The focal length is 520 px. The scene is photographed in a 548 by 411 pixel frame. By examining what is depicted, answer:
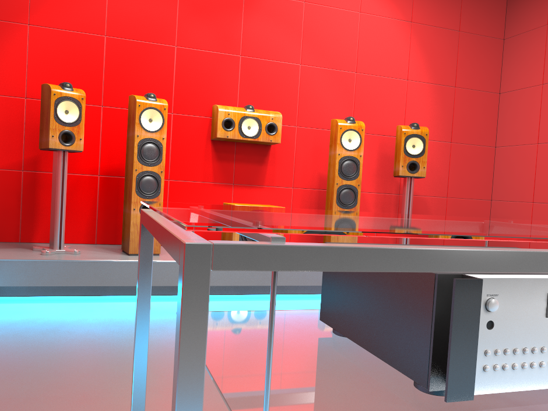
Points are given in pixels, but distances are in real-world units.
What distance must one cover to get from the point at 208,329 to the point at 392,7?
13.7 feet

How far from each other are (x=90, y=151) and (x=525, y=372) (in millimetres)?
3545

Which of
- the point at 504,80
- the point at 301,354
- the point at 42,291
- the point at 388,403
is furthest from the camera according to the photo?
the point at 504,80

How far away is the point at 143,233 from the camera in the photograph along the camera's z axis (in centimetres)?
95

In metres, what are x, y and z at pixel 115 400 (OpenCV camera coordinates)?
(-0.53, 0.64, 1.71)

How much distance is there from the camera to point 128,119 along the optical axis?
3445 mm

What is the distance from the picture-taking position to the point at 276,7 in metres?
4.11

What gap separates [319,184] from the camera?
14.1 ft

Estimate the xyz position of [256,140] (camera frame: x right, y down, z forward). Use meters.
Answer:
(-0.13, -0.48, 3.87)

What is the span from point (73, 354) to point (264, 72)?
2.70 m

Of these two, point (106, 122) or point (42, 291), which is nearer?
point (42, 291)

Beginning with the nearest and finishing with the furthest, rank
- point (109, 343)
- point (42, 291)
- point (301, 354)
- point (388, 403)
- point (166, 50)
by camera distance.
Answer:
point (388, 403) → point (301, 354) → point (109, 343) → point (42, 291) → point (166, 50)

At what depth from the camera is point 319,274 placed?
3.48 m

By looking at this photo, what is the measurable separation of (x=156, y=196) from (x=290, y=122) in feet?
4.49

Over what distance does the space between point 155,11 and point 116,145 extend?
1023mm

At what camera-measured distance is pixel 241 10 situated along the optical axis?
4023 mm

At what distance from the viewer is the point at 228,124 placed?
4.03 metres

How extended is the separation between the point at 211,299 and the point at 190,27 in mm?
2051

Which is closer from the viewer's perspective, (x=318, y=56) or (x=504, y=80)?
(x=318, y=56)

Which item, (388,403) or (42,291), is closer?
(388,403)

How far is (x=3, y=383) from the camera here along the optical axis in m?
1.79

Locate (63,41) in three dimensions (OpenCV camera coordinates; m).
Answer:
(-1.47, -1.15, 3.64)

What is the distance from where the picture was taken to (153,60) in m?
3.83
